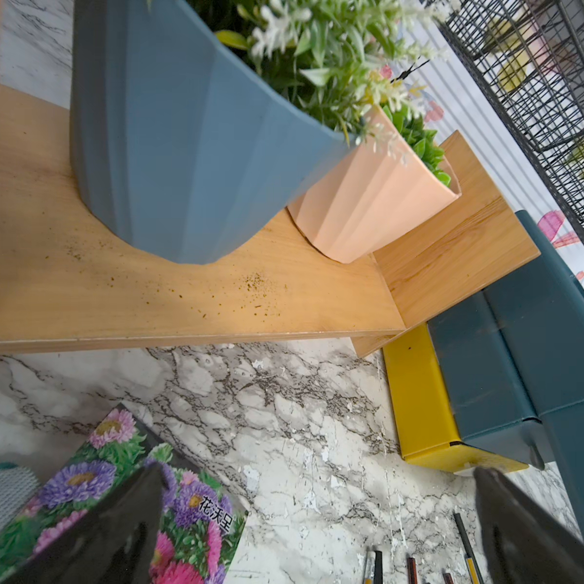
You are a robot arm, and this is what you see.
what's the in-plane offset to the flower seed packet at (203, 520) from the tool tip's line
Roughly is fine.
left 69 millimetres, then down 115 millimetres

how far do the fingers have to go forward to get to the flower seed packet at (203, 520)
Roughly is fine.
about 59 millimetres

